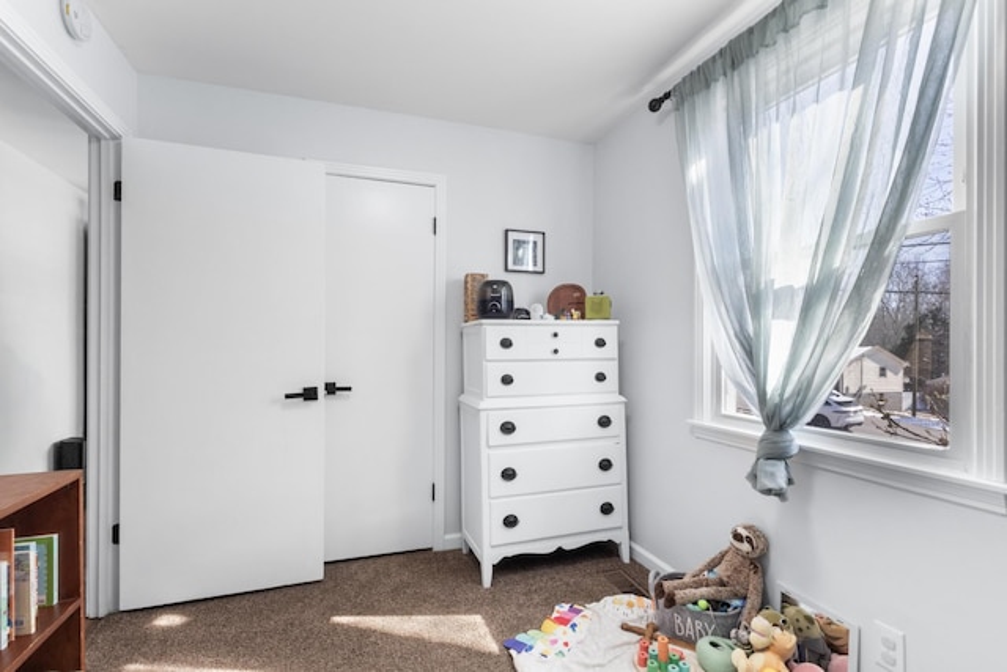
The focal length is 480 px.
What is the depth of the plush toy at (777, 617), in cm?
162.0
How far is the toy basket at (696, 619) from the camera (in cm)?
177.1
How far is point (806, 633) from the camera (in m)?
1.594
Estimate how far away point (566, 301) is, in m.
2.742
